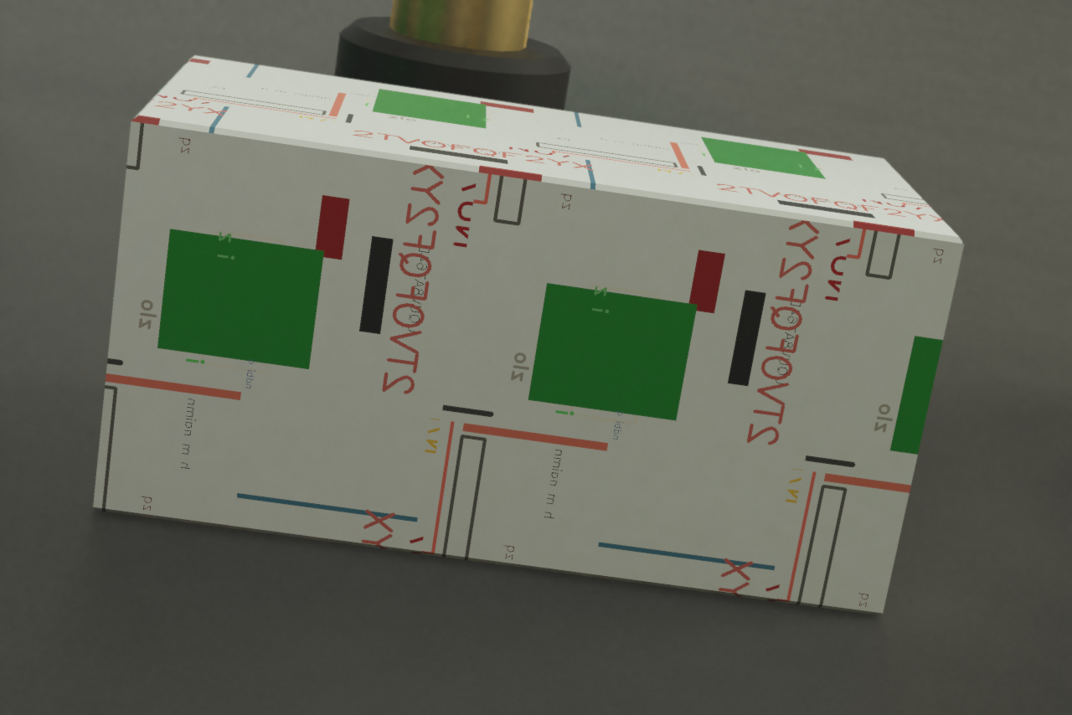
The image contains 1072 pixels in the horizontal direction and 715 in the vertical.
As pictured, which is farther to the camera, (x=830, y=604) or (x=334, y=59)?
(x=334, y=59)

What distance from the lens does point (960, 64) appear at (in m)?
1.092

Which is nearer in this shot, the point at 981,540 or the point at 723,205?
the point at 723,205

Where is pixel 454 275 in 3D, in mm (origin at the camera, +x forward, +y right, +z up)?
(310, -12, 12)

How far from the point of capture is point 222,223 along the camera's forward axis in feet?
1.007

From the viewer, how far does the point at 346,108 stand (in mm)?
335

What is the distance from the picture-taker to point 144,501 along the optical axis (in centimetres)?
32.0

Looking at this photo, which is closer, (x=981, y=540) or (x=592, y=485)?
(x=592, y=485)

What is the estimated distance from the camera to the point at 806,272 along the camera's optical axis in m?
0.311

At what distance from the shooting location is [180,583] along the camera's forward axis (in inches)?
11.77

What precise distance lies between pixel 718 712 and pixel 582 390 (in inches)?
2.25

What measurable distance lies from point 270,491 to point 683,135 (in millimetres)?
100

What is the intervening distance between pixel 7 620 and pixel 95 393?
0.099 meters

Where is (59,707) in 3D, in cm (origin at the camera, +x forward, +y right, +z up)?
(25.8, -6.1, -4.4)

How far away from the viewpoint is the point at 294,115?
1.058 ft

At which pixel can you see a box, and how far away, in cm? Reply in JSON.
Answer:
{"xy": [519, 336], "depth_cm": 31.3}

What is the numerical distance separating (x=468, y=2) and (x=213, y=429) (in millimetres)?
327

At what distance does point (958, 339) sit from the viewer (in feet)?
1.682
